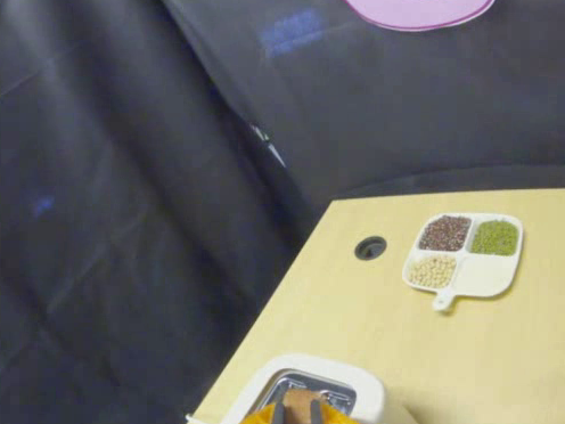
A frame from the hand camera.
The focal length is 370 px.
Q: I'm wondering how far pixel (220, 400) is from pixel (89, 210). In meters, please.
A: 0.441 m
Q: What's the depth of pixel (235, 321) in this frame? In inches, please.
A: 31.5 in
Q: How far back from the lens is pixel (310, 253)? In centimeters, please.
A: 69.0 cm
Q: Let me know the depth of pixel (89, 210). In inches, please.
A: 24.5 in
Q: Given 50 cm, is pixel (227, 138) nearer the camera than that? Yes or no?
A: no
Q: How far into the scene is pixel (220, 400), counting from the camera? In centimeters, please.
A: 47.8 cm
